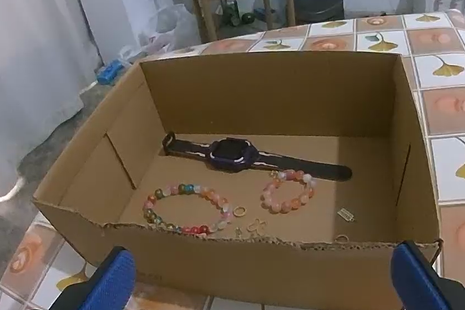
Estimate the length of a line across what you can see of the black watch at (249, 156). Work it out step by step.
Real size ≈ 20.6 cm
Opposite edges: (162, 150), (332, 163)
Size in pixels = √((332 − 162)² + (163 − 150)²) = 170 px
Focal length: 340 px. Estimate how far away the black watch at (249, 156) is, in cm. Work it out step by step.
Distance from the camera = focal length × real size ÷ size in pixels = 340 × 20.6 ÷ 170 = 41.2 cm
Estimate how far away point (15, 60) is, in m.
1.131
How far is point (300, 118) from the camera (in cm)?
38.9
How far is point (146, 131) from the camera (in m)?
0.401
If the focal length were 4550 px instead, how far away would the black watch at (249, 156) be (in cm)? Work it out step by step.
Distance from the camera = focal length × real size ÷ size in pixels = 4550 × 20.6 ÷ 170 = 551.4 cm
